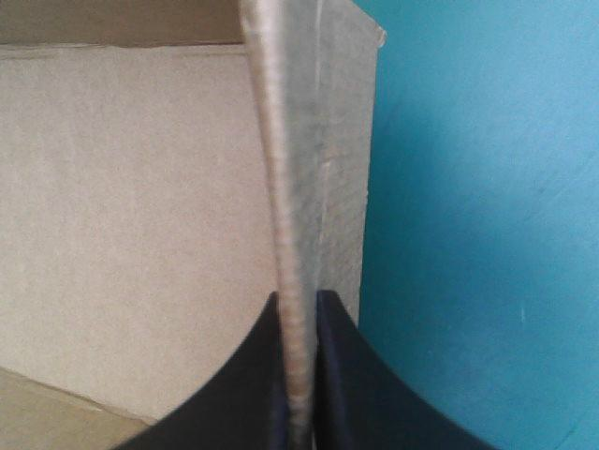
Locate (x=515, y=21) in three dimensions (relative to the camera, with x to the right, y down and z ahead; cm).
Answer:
(9.5, -8.0, 20.5)

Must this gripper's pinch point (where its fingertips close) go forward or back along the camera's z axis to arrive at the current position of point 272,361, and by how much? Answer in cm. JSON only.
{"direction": "back", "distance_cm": 3.8}

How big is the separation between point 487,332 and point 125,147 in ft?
0.617

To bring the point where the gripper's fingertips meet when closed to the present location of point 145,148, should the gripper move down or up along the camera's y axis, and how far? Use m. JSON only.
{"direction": "up", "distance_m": 0.057}

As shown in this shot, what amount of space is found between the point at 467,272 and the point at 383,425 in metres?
0.170

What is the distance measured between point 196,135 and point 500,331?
0.164 metres

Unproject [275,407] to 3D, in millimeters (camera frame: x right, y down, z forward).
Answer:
(-3, 31, 70)

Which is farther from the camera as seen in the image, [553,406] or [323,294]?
[553,406]

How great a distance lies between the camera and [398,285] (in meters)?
0.234

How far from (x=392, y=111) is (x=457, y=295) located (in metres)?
0.095

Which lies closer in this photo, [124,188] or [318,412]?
[318,412]

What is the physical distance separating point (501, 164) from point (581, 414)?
115 mm

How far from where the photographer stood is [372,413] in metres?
0.069

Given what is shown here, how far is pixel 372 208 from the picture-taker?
238 mm

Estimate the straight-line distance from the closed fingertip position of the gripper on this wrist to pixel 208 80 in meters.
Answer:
0.114

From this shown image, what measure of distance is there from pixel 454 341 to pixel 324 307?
0.471ft

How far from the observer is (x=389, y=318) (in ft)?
0.777

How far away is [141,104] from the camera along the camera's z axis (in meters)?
0.205

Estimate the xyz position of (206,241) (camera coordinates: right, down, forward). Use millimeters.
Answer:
(-41, 17, 207)

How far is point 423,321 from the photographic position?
230 millimetres

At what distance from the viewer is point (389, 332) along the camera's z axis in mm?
237

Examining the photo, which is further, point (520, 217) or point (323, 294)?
point (520, 217)

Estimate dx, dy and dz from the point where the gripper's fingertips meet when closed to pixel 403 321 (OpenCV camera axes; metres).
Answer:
(0.052, 0.027, 0.112)

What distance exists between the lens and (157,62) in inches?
7.78

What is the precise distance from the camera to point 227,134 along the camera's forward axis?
0.194 m
